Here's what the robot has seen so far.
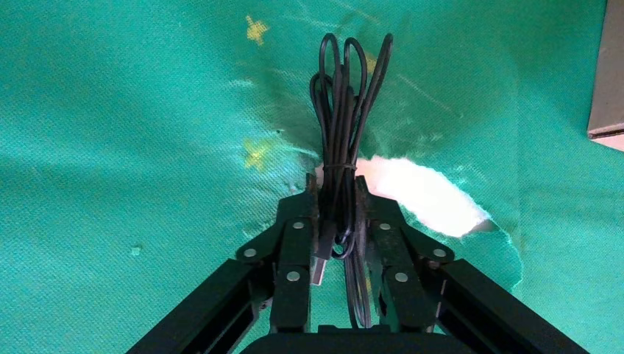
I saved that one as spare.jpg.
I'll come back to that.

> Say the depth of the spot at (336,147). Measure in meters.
0.157 meters or so.
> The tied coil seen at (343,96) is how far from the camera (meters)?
It's roughly 0.160 meters from the lens.
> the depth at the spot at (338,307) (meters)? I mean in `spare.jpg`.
Estimated at 0.164 meters.
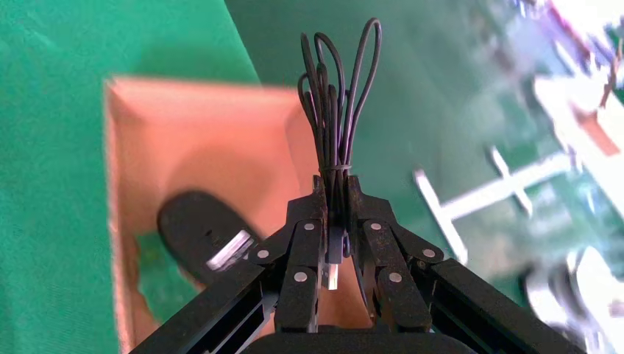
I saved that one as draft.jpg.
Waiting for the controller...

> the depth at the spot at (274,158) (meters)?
It's roughly 0.328 meters from the lens.
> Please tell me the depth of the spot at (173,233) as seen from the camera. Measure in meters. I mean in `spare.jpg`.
Maybe 0.160 meters.
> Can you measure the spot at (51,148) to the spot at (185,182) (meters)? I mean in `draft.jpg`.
It comes to 0.096 meters.
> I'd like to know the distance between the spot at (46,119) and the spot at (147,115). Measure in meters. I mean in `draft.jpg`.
Just about 0.070 meters.
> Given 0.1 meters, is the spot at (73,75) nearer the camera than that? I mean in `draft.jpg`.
no
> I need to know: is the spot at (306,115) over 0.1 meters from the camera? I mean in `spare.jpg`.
yes
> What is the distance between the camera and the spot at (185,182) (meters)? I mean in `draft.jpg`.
Somewhere near 0.274 meters.
